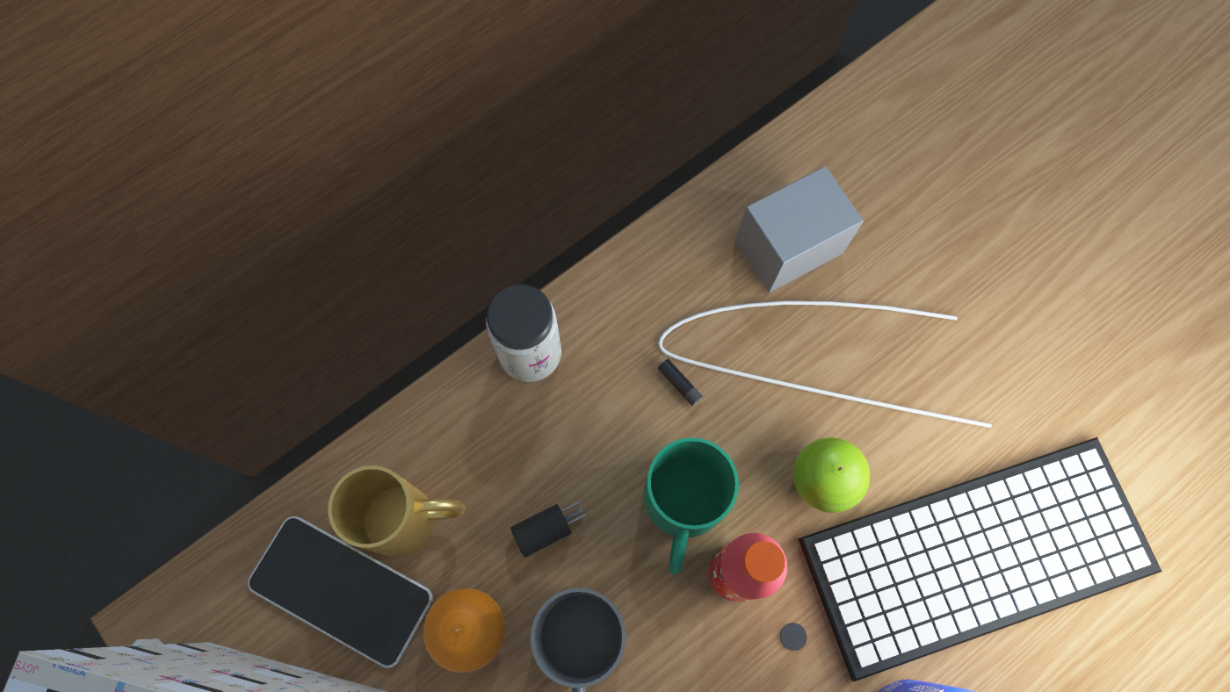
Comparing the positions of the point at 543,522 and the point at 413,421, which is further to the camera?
the point at 413,421

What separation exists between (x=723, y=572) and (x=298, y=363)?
101.5 cm

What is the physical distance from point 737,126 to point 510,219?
0.654 meters

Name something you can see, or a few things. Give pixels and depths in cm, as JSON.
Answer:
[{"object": "battery", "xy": [680, 382], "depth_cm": 88.1}, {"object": "charger", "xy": [544, 529], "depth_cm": 82.2}]

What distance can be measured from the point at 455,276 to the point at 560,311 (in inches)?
31.58

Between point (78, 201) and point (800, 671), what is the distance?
829 mm

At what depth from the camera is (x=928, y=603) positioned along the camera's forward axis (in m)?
0.822

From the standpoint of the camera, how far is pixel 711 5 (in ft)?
4.895

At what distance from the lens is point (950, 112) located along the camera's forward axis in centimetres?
98.4

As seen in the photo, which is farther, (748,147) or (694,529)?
(748,147)

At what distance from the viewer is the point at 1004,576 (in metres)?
0.830

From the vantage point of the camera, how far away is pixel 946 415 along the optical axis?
885 millimetres

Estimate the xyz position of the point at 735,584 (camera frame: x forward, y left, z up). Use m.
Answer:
(0.728, -0.095, -0.188)

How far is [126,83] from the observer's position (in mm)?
845

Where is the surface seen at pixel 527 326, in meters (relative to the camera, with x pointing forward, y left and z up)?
(0.786, 0.074, 0.017)

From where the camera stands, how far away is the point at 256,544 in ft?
2.783

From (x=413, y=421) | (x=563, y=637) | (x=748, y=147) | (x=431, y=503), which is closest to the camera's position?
(x=431, y=503)

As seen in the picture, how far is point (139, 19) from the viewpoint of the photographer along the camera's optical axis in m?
0.799
